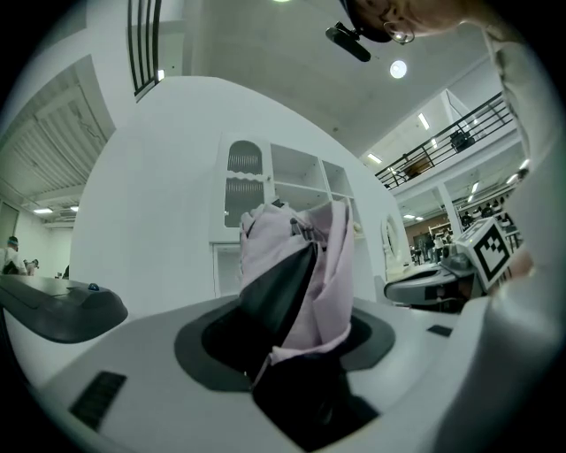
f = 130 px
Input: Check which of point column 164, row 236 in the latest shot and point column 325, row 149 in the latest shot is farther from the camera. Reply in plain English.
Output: Point column 325, row 149 in the latest shot, by depth.
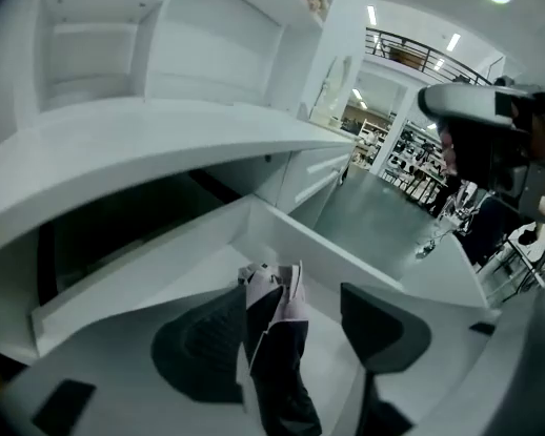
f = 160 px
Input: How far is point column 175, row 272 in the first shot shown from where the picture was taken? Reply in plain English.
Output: The camera is 58.1 cm from point column 175, row 272 in the first shot shown.
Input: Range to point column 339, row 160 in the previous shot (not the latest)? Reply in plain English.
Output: Its depth is about 146.3 cm.
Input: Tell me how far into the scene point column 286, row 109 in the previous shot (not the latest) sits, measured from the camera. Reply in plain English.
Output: I'd say 144.8 cm.
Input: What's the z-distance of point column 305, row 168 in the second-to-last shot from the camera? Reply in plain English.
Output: About 101.2 cm.
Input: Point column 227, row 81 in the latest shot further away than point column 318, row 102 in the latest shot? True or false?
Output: False.
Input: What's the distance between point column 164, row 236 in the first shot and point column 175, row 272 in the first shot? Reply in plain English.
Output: Best guess: 21.0 cm.
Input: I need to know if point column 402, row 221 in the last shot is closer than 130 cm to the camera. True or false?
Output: False.
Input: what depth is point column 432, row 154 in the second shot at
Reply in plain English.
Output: Around 234.3 cm.
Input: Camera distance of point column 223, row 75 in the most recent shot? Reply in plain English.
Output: Maybe 53.8 cm.
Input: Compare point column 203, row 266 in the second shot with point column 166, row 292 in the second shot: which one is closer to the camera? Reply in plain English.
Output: Point column 166, row 292 in the second shot.
